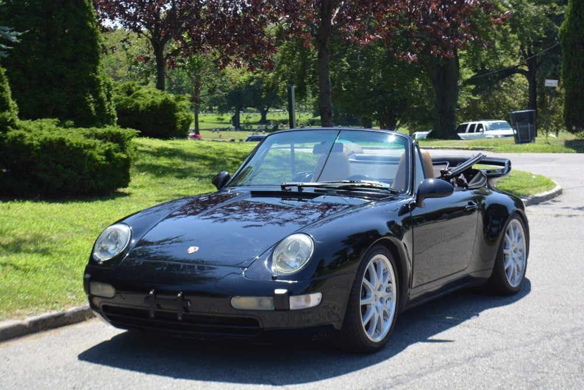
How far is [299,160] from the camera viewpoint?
614 centimetres

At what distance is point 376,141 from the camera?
6.11 m

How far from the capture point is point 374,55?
45781mm

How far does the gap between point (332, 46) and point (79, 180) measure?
31.0m

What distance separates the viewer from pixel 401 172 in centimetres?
593

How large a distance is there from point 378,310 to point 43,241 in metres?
4.33

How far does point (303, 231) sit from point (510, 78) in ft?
238

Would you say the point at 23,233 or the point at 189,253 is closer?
the point at 189,253

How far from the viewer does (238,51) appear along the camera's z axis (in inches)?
772

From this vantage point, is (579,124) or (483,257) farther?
(579,124)

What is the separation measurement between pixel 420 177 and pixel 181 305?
2.38 metres

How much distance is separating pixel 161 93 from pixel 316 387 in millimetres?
16437

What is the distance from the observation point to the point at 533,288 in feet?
23.0

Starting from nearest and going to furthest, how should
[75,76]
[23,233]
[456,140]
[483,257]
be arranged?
[483,257] < [23,233] < [75,76] < [456,140]

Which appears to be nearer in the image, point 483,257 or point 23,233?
point 483,257

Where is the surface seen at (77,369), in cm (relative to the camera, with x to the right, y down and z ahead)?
(-129, 106, 462)

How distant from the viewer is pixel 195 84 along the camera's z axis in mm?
61281

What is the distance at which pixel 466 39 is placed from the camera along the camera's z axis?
16141 millimetres

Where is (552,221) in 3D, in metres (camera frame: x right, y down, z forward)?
(3.95, 0.40, 11.59)

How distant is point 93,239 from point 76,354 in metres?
3.49

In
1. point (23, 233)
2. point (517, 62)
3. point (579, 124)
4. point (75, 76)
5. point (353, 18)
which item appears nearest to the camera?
point (23, 233)

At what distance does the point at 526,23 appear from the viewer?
38.3m

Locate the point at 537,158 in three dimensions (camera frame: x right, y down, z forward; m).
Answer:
(7.99, -1.19, 24.86)
